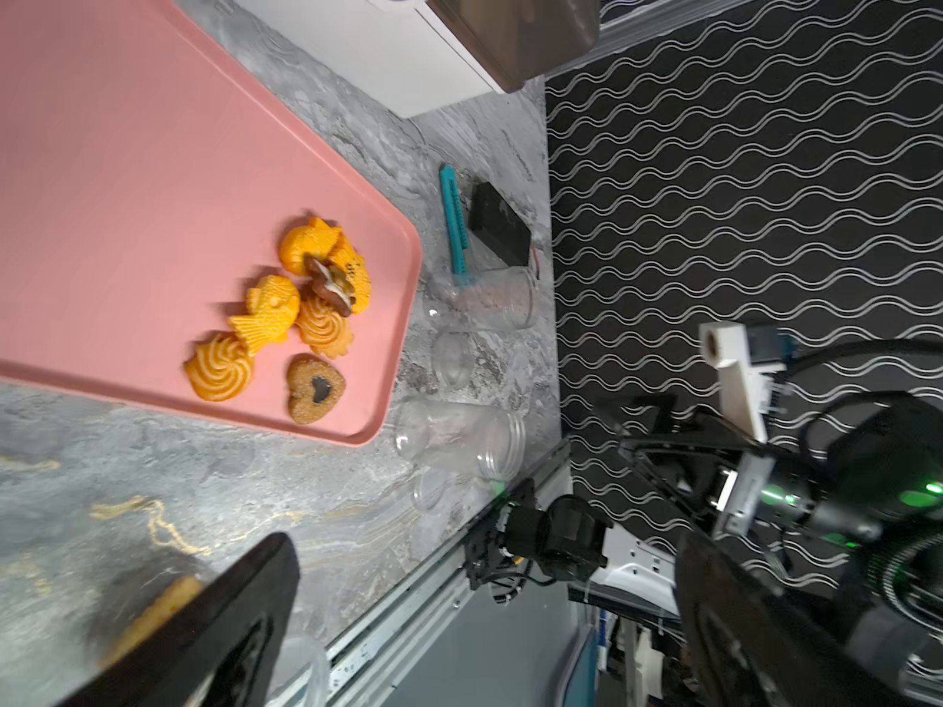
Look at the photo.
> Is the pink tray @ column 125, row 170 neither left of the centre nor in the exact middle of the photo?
no
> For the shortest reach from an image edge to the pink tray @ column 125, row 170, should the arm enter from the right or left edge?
left
